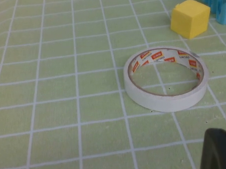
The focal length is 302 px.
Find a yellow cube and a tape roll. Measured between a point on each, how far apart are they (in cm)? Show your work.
Yellow cube: pixel (190, 17), depth ≈ 39.0 cm
Tape roll: pixel (165, 79), depth ≈ 35.3 cm
Difference in the image plane ≈ 8.7 cm
Depth difference = 39.0 − 35.3 = 3.7 cm
Straight-line distance = √(difference in the image plane² + depth difference²) = √(8.7² + 3.7²) = 9.5 cm
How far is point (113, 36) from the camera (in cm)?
43.2
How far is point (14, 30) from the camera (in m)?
0.464
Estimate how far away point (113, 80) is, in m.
0.358
